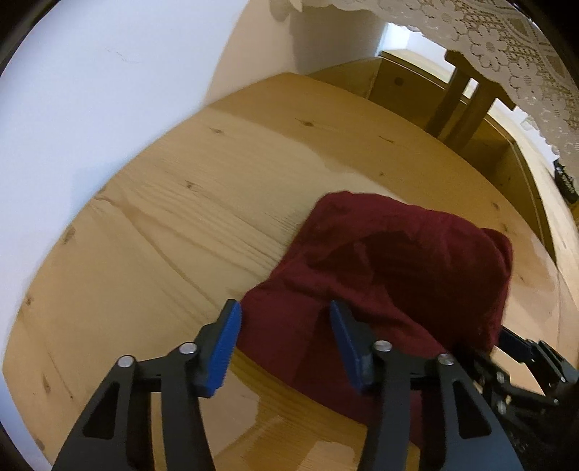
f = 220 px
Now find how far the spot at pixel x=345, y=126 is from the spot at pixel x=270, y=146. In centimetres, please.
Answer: 9.6cm
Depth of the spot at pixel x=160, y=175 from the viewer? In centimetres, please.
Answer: 17.2cm
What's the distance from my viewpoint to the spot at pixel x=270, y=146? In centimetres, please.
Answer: 19.3cm
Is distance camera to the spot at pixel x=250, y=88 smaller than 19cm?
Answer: nope
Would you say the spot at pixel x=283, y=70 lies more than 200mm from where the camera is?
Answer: yep
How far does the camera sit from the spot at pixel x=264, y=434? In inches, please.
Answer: 3.8in
